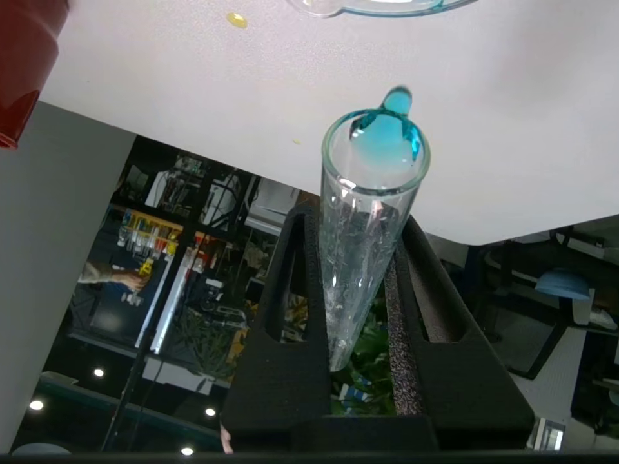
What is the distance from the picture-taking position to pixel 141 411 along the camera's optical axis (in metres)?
3.55

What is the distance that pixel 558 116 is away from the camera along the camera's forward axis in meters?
0.19

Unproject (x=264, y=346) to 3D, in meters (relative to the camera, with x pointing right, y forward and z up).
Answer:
(-0.009, 0.083, -0.023)

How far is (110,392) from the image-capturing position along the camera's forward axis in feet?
13.07

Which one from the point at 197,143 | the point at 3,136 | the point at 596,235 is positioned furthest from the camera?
the point at 596,235

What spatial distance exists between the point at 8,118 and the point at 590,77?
271 millimetres

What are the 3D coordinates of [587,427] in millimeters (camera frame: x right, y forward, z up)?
(1887, 2776, -1327)

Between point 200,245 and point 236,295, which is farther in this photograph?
point 236,295

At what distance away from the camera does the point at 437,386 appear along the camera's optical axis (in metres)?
0.07

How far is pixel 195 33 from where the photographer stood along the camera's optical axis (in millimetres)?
234

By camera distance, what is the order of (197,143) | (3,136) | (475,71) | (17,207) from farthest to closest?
1. (17,207)
2. (197,143)
3. (3,136)
4. (475,71)

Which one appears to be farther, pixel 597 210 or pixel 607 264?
pixel 607 264

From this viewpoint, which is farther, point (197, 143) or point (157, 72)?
point (197, 143)

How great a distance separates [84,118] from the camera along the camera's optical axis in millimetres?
710

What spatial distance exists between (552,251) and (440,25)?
6.164 feet

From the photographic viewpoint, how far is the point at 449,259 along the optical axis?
2.40 meters

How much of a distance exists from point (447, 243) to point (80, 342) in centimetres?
356.7

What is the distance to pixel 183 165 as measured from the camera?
2.86 metres

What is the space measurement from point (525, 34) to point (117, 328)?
451.4 cm

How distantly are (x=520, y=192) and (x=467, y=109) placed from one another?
10.9 cm

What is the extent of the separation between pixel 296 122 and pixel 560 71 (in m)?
0.18

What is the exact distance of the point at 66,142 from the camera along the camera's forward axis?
0.68 meters

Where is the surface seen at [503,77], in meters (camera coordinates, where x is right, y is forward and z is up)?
(0.085, 0.180, 0.068)
